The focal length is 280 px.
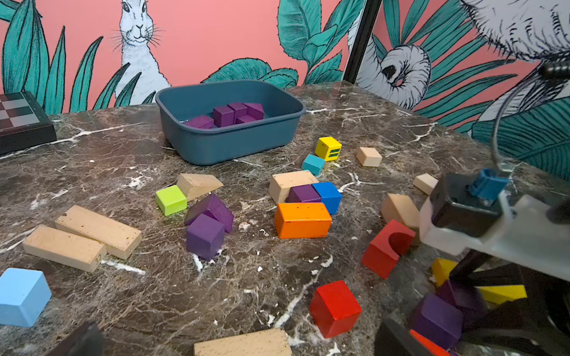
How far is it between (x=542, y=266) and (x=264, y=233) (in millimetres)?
224

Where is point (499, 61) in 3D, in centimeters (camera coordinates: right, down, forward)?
(45.7, -23.9, 70.2)

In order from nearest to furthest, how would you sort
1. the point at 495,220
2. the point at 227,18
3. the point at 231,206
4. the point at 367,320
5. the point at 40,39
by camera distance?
the point at 495,220
the point at 367,320
the point at 231,206
the point at 40,39
the point at 227,18

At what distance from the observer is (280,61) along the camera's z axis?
29.73 inches

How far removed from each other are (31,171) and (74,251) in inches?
6.92

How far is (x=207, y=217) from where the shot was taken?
0.944 feet

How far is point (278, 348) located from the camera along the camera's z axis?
222mm

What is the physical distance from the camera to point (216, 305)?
25.0cm

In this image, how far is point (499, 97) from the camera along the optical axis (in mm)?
717

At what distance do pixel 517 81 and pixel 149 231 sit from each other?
791 mm

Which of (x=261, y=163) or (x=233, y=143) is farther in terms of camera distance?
(x=261, y=163)

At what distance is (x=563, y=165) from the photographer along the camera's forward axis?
2.217 feet

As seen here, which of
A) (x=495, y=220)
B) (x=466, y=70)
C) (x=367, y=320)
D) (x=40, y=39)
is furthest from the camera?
(x=466, y=70)

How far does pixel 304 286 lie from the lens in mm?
291

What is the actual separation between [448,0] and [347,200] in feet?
1.99

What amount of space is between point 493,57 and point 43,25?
0.91m

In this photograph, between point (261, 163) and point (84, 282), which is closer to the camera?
point (84, 282)

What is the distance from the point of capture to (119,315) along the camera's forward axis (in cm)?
21.9

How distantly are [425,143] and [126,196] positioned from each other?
57.5cm

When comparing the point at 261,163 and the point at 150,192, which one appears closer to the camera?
the point at 150,192

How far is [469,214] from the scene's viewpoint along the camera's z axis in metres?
0.21

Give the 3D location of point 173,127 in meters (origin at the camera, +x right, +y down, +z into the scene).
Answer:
(-0.166, -0.070, 0.390)

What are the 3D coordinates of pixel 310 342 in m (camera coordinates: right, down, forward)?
(0.019, 0.131, 0.247)
